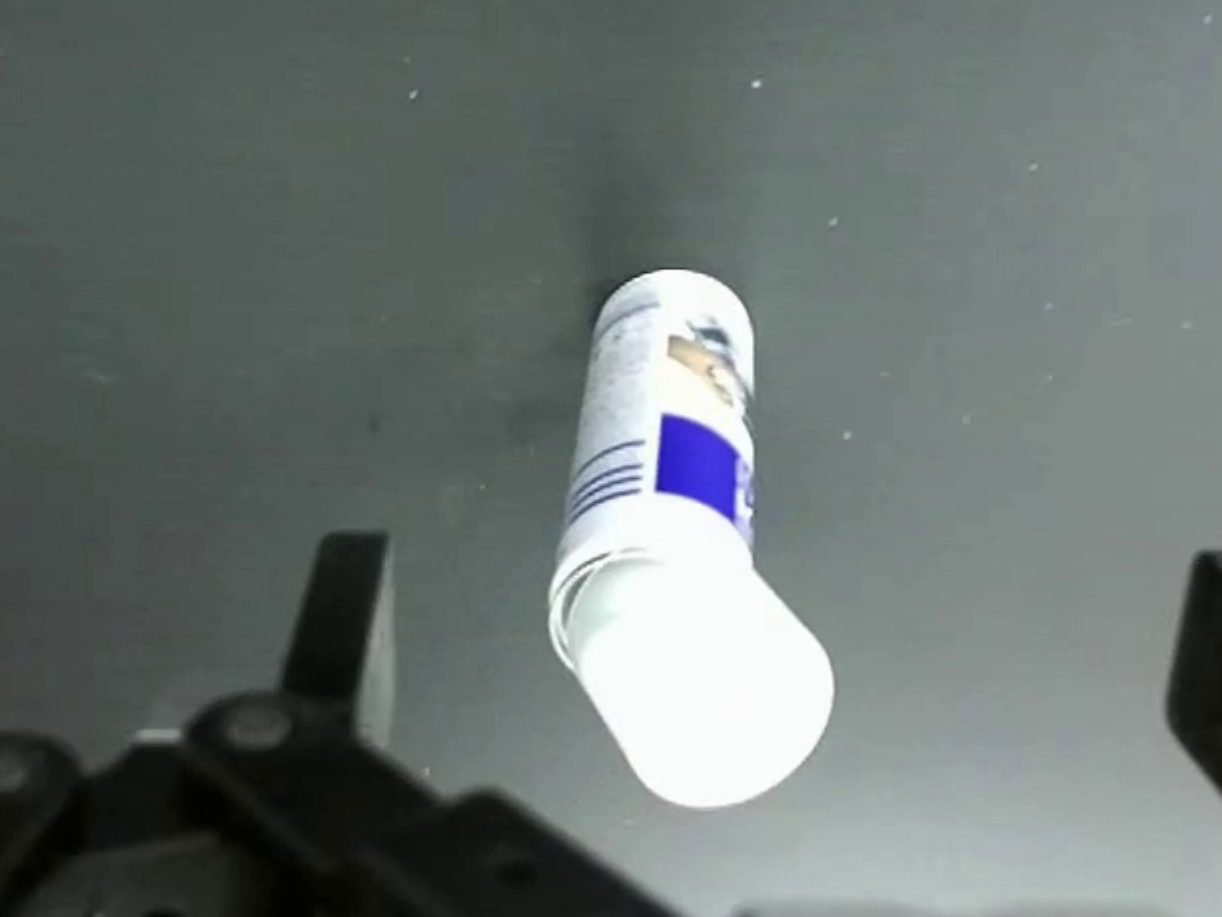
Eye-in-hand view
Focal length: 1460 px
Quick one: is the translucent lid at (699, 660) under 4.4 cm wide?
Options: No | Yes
No
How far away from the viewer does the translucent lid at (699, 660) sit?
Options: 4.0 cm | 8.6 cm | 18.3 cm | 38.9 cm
38.9 cm
